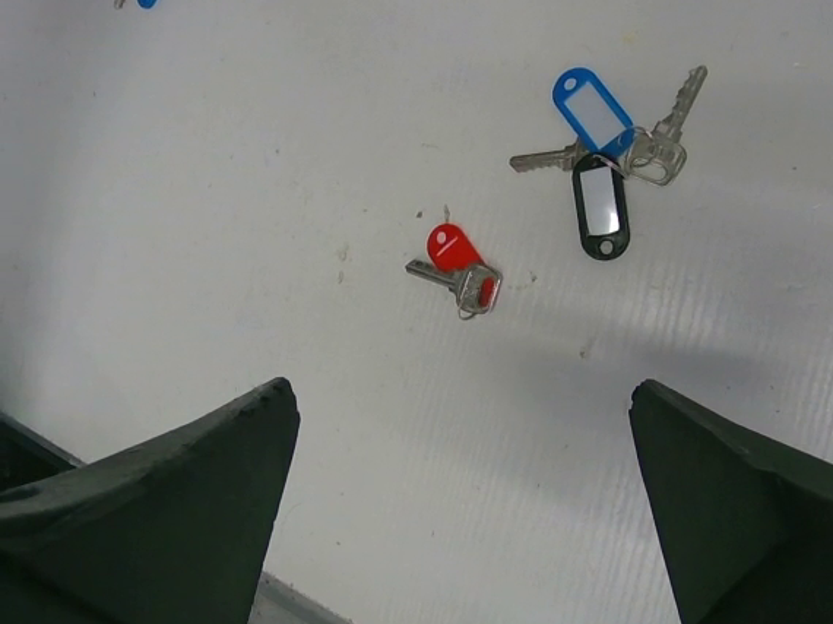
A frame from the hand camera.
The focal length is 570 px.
[request] If something is placed just left of the red-tagged key at <453, 253> in the picture, is it on the side of the red-tagged key at <453, 253> that faces the black-tagged key at <602, 219>?
[reply] no
[request] Making a two-panel strip of the black-tagged key at <602, 219> and the red-tagged key at <453, 253> arranged as they are in the photo, which panel goes on the left, the black-tagged key at <602, 219> or the red-tagged key at <453, 253>?
[reply] the red-tagged key
[request] If you guide a person sharing the camera's view toward the blue-tagged key at <589, 107> by clock directions, with 12 straight ahead, is it closer to 9 o'clock or 3 o'clock?
[reply] 3 o'clock
